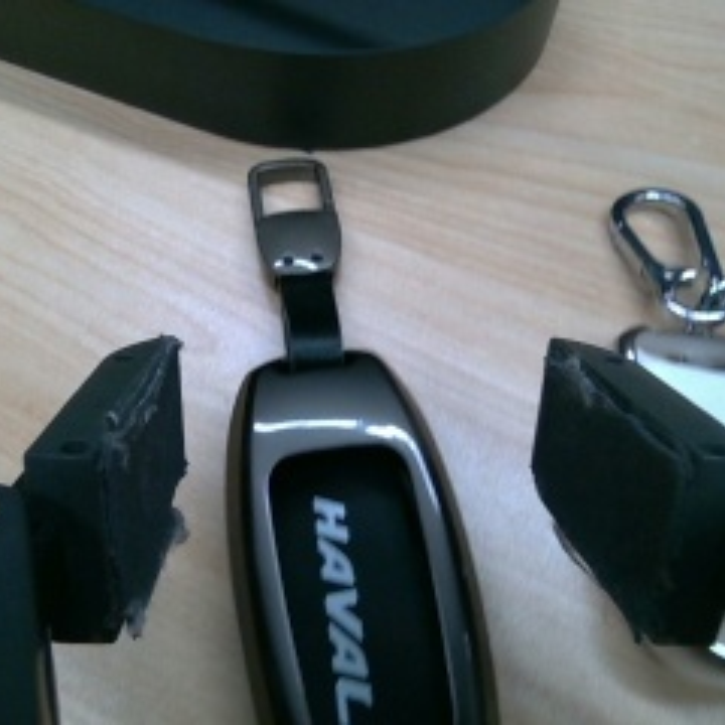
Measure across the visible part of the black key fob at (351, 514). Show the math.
Physical size ≈ 3.8 cm
Edge pixels: (232, 535), (453, 498)
Size in pixels = sqrt((453 - 232)^2 + (535 - 498)^2) = 224 px
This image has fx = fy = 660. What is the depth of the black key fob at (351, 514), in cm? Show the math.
Depth = focal length * physical size / size in pixels = 660 * 3.8 / 224 = 11.2 cm
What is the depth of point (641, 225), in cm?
16.8
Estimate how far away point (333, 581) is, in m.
0.106
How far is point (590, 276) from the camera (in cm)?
16.0
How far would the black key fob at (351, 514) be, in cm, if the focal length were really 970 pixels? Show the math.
Depth = focal length * physical size / size in pixels = 970 * 3.8 / 224 = 16.5 cm
